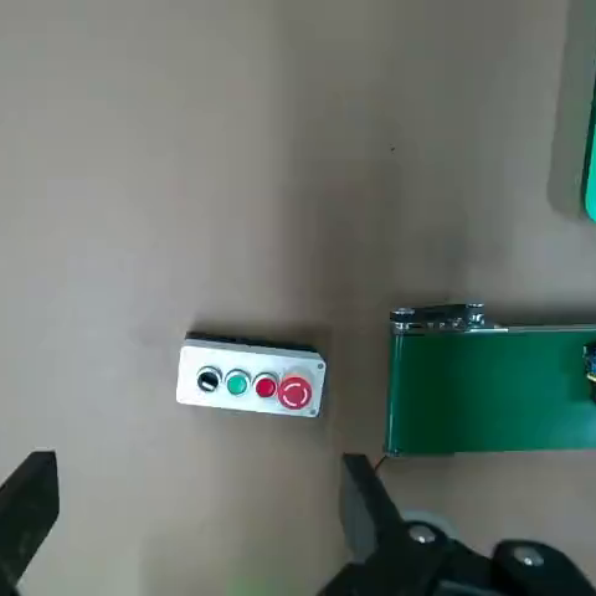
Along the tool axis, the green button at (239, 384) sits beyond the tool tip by 39 cm.
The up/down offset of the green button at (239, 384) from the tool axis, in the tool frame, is 9 cm down.
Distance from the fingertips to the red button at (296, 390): 40 cm.
